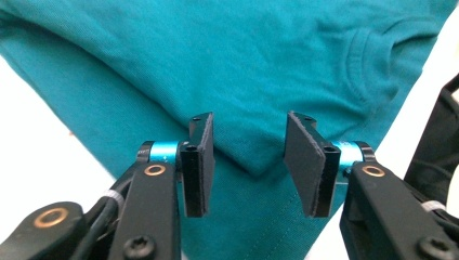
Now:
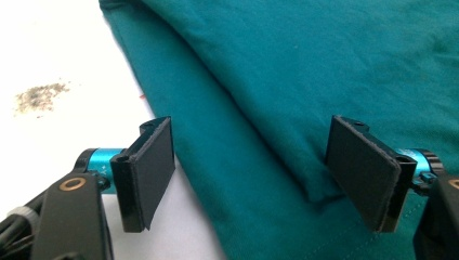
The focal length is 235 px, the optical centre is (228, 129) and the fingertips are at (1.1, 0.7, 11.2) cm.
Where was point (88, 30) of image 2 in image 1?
out of view
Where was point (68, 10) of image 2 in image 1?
out of view
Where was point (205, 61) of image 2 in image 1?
[129, 79]
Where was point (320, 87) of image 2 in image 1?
[236, 86]
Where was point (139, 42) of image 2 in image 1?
[47, 74]
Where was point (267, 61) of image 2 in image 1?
[186, 69]
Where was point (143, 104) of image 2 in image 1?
[75, 141]
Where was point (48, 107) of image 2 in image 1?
out of view
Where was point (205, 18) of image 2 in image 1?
[115, 34]
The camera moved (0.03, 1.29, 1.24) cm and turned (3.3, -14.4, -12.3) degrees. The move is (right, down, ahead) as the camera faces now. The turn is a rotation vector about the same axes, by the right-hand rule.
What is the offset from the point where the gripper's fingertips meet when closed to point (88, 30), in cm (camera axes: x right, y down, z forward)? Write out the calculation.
Same point in image 1: out of view, so can't triangulate
Depth by eye ≈ 15.6 cm
Right of the camera = (x − centre x) × depth ÷ focal length = (88 − 228) × 15.6 ÷ 235 = -9.3 cm
Down from the camera = (y − centre y) × depth ÷ focal length = (30 − 129) × 15.6 ÷ 235 = -6.6 cm
Offset = (right, down, depth) − fingertips = (-9.3, -6.6, 15.6) − (1.1, 0.7, 11.2) = (-10.4, -7.3, 4.4) cm
Between the fingers? no
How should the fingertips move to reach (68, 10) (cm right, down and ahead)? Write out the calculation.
Same point in image 1: out of view, so can't triangulate
Depth by eye ≈ 17.0 cm
Right of the camera ≈ -11.7 cm
Down from the camera ≈ -8.7 cm
Offset = (right, down, depth) − fingertips = (-11.7, -8.7, 17.0) − (1.1, 0.7, 11.2) = (-12.8, -9.4, 5.8) cm
Between the fingers? no
